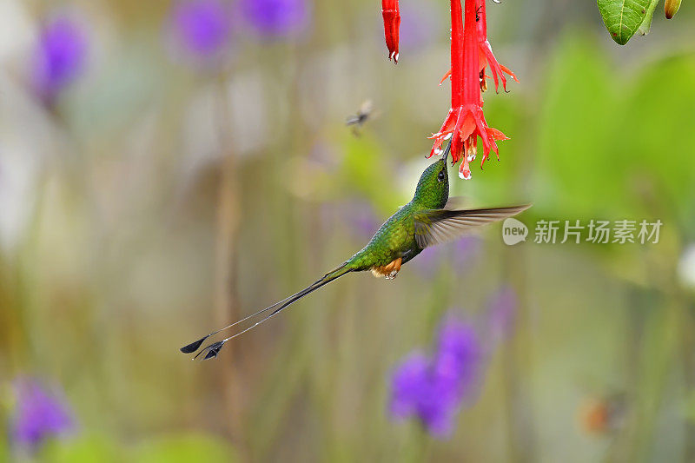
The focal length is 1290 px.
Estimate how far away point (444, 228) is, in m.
0.44
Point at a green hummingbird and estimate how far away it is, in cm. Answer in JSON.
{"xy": [389, 242], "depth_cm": 44.4}
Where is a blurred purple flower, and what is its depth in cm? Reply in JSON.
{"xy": [438, 379], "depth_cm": 61.8}
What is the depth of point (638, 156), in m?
0.60
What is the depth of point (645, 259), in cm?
61.0
